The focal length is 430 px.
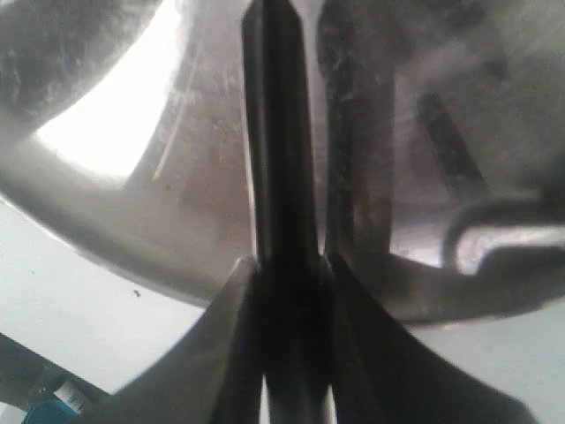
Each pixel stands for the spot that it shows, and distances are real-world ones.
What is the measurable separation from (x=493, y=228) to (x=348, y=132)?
4.8 centimetres

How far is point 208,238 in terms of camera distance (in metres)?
0.142

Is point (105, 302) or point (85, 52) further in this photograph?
point (105, 302)

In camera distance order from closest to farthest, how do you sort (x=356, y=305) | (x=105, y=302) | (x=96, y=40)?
(x=356, y=305)
(x=96, y=40)
(x=105, y=302)

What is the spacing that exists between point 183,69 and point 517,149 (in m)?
0.087

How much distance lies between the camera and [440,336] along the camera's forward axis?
14.7 cm

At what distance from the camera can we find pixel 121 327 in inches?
7.51

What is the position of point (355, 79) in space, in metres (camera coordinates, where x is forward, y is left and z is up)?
(0.106, -0.018, 0.027)

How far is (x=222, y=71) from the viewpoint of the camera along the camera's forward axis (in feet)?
0.372

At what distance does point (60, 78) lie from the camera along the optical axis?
12.5 cm

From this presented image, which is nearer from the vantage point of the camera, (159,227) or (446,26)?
(446,26)

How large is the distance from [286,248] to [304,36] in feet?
0.161

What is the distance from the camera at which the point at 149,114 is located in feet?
0.409

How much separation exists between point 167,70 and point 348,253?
0.239 feet

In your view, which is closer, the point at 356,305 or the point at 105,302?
the point at 356,305

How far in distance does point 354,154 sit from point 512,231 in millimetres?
47

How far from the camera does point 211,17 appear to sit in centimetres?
10.7

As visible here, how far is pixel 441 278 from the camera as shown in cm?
13.0

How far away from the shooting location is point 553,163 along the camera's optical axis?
106 mm

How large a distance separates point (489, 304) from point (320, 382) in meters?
0.060

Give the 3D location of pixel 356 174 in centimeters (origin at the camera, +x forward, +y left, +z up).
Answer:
(12.0, -2.1, 0.5)

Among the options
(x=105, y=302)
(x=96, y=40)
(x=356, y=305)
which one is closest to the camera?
(x=356, y=305)

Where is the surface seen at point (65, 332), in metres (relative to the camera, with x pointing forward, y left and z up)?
(0.203, 0.100, -0.065)
